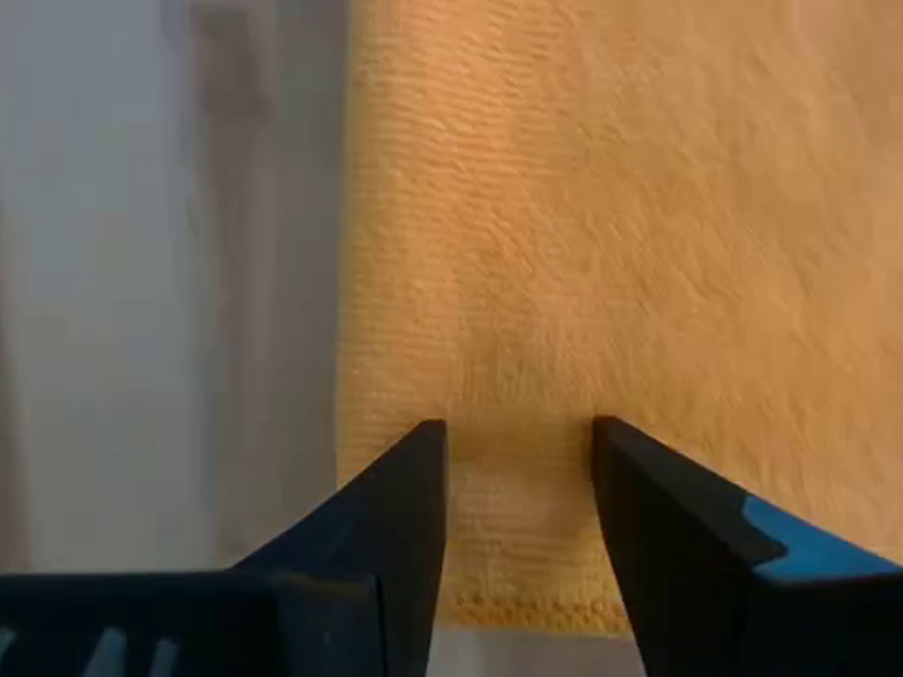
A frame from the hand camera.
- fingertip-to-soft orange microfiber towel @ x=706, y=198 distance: 5.7 centimeters.
